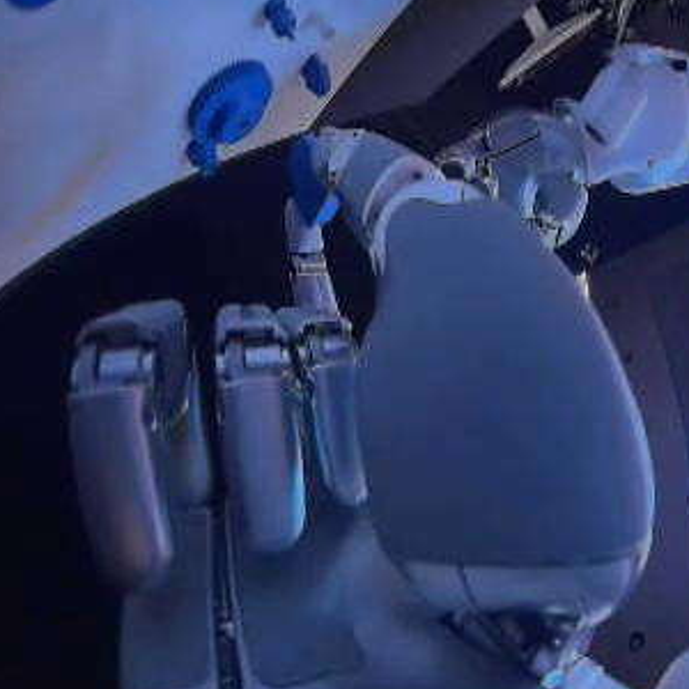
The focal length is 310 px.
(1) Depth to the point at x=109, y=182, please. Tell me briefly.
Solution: The point at x=109, y=182 is at a depth of 16.6 centimetres.
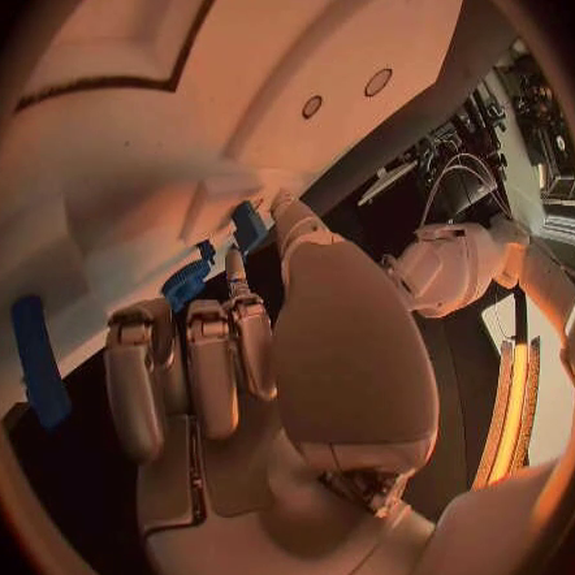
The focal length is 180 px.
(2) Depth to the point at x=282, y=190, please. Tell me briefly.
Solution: The point at x=282, y=190 is at a depth of 15.6 centimetres.
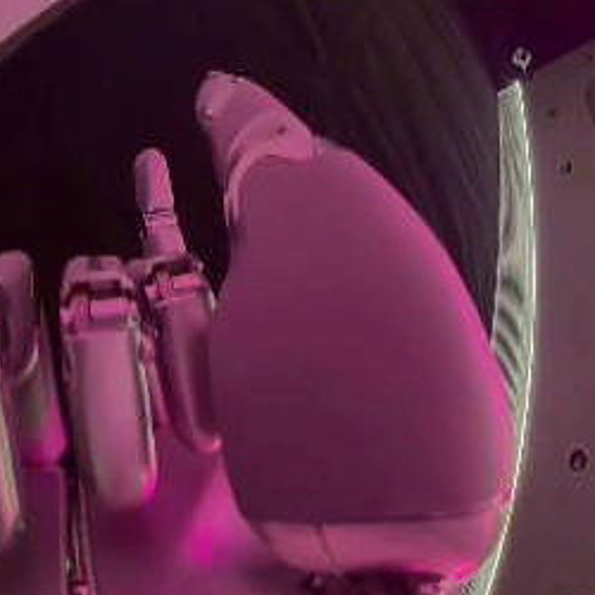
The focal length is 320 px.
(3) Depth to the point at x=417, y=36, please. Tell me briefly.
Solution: The point at x=417, y=36 is at a depth of 135.4 centimetres.
